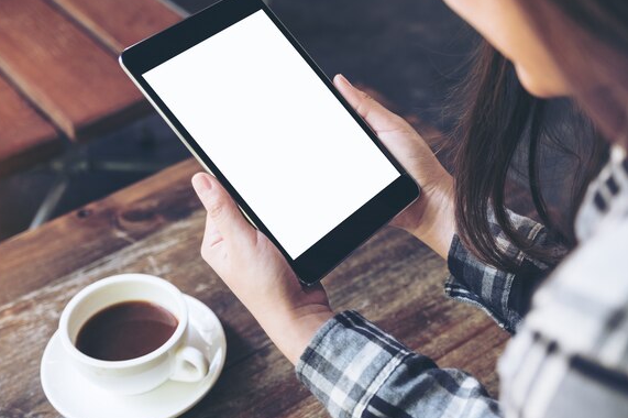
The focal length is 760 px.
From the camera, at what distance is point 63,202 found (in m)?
1.80

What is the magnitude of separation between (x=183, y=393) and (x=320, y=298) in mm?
159

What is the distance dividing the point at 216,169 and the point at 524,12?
36cm

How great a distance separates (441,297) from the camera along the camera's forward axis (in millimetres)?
832

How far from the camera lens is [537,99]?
751 millimetres

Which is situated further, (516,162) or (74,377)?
(516,162)

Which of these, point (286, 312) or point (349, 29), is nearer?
point (286, 312)

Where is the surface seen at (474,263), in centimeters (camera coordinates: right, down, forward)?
(17, 6, 79)

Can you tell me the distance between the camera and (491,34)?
55cm

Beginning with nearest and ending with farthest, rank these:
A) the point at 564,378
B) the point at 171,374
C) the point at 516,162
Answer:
1. the point at 564,378
2. the point at 171,374
3. the point at 516,162

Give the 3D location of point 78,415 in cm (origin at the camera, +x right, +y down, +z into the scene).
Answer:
(-21, 19, 68)

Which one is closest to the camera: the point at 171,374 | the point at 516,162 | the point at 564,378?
the point at 564,378

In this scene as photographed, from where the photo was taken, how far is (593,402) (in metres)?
0.41

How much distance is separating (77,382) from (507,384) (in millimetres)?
433

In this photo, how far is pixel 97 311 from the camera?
0.72 metres

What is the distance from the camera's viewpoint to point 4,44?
1401 mm

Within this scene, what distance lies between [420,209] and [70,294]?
15.7 inches

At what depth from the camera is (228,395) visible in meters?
0.72

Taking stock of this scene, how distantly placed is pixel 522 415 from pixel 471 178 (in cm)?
38

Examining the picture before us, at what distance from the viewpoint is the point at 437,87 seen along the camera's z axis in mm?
2198

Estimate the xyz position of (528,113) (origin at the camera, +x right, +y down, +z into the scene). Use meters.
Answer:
(0.22, -0.10, 0.77)

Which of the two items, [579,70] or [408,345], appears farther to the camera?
[408,345]

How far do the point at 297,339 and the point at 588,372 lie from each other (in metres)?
0.34
